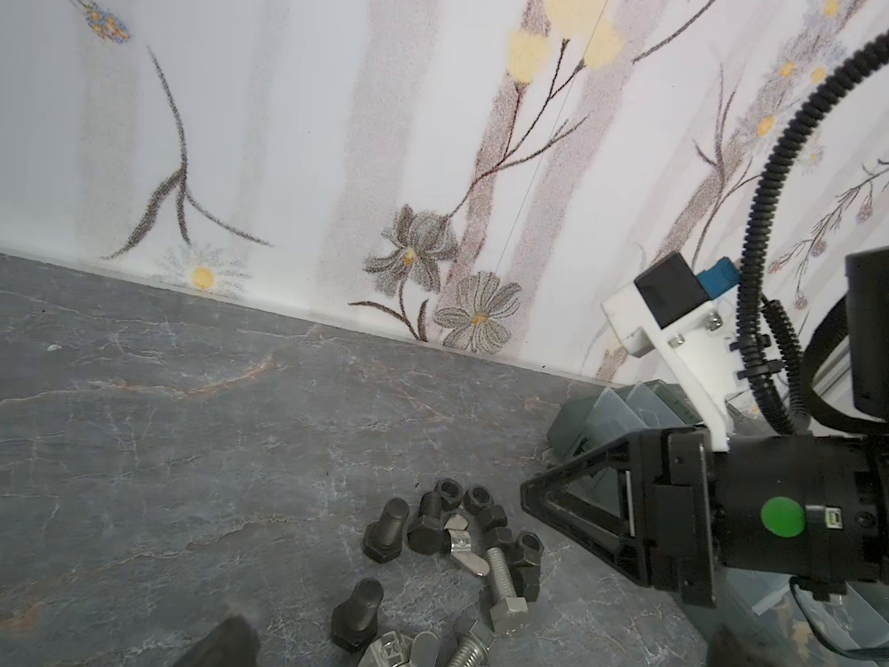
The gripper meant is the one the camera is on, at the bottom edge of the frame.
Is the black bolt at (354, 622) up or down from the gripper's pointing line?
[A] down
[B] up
[A] down
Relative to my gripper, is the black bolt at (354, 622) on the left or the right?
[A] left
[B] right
[A] left
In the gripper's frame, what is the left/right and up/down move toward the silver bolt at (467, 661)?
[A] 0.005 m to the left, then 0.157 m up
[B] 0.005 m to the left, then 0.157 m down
[B] 0.005 m to the left, then 0.157 m down
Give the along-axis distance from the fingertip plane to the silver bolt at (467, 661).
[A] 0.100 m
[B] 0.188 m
[A] 0.100 m
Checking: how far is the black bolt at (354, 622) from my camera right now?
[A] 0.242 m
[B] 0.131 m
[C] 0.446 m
[A] 0.242 m
